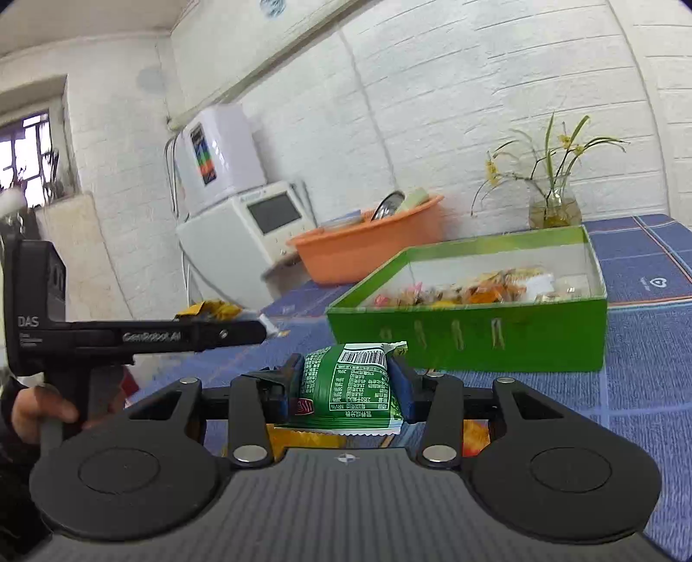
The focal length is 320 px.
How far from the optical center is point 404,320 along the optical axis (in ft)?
0.94

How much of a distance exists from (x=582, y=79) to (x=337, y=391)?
724mm

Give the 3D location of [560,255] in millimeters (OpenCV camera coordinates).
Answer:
(276, -32, 353)

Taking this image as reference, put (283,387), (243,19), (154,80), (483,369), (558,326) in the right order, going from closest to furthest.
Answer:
(283,387) < (558,326) < (483,369) < (243,19) < (154,80)

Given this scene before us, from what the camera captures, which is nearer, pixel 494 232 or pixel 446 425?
pixel 446 425

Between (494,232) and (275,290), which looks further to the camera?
(275,290)

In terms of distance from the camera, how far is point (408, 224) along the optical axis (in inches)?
21.88

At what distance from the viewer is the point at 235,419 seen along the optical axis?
6.8 cm

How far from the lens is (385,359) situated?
0.12m

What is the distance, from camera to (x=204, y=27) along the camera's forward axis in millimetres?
881

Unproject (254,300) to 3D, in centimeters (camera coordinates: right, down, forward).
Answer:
(-26.8, 5.7, 89.7)

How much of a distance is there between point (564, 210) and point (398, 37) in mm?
538

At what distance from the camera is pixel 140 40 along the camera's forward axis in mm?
877

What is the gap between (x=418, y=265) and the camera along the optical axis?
1.604ft

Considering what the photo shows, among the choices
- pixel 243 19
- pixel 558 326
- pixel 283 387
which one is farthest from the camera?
pixel 243 19

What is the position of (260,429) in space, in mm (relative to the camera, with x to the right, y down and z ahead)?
(-20, 33, 65)

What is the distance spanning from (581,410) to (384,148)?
0.72m

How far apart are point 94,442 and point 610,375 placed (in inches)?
11.84

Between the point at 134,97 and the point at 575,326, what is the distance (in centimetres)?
145.0

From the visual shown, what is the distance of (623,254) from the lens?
0.35 metres

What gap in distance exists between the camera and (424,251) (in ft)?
1.55

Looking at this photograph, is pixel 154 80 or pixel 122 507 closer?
pixel 122 507

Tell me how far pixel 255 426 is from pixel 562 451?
67mm
